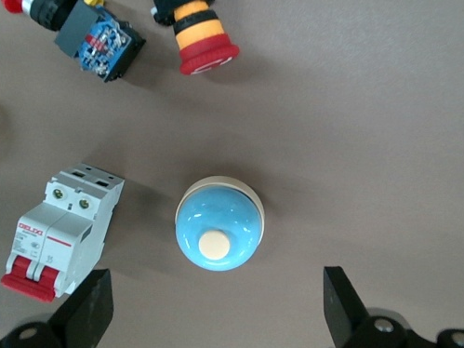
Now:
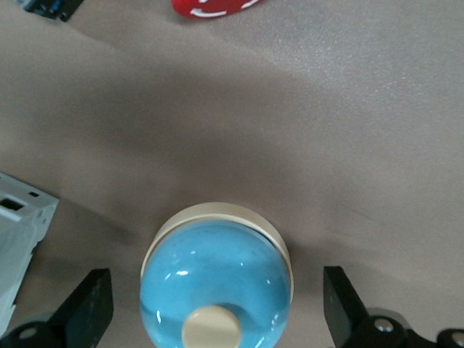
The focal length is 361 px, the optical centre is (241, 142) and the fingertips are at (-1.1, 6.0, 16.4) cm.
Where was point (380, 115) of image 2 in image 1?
[312, 119]
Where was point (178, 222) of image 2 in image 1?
[194, 188]
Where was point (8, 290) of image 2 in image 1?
[102, 233]
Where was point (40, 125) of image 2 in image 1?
[111, 136]
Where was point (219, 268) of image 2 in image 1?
[217, 211]
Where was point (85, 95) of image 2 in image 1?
[134, 118]
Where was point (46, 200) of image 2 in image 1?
[118, 180]
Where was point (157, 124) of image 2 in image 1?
[178, 132]
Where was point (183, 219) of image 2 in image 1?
[197, 186]
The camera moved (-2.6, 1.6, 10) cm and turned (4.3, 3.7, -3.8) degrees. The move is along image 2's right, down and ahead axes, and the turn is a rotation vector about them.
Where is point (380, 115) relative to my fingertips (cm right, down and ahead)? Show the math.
Match in image 1: (312, 119)
Lens distortion: small
Without the rotation = (312, 119) rotated by (-4.3, -3.7, 3.8) degrees = (288, 150)
Disparity in x = 288 - 380 = -92 px
Pixels from centre = 288 - 241 = 47 px
Depth = (focal length * move right - pixels from centre * move ahead) / disparity = (361 * (-2.6) - 47 * 10) / (-92) = (-938.6 - 470) / (-92) = -1408.6 / (-92) = 15.3 cm
Right of the camera = (x - centre x) * depth / focal length = (380 - 241) * 15.3 / 361 = 5.9 cm
Down from the camera = (y - centre y) * depth / focal length = (115 - 142) * 15.3 / 361 = -1.1 cm
Offset = (right, down, depth) - fingertips = (5.9, -1.1, 15.3) - (-1.1, 6.0, 16.4) = (7.0, -7.1, -1.1) cm
Between the fingers? no
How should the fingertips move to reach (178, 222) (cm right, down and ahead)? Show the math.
Match in image 1: (194, 188)
Lens distortion: small
Without the rotation = (194, 188) rotated by (-4.3, -3.7, 3.8) degrees = (165, 212)
Disparity in x = 165 - 178 = -13 px
Pixels from centre = 165 - 241 = -76 px
Depth = (focal length * move right - pixels from centre * move ahead) / disparity = (361 * (-2.6) - (-76) * 10) / (-13) = (-938.6 - (-760)) / (-13) = -178.6 / (-13) = 13.7 cm
Right of the camera = (x - centre x) * depth / focal length = (178 - 241) * 13.7 / 361 = -2.4 cm
Down from the camera = (y - centre y) * depth / focal length = (222 - 142) * 13.7 / 361 = 3.0 cm
Offset = (right, down, depth) - fingertips = (-2.4, 3.0, 13.7) - (-1.1, 6.0, 16.4) = (-1.3, -3.0, -2.7) cm
Between the fingers? no
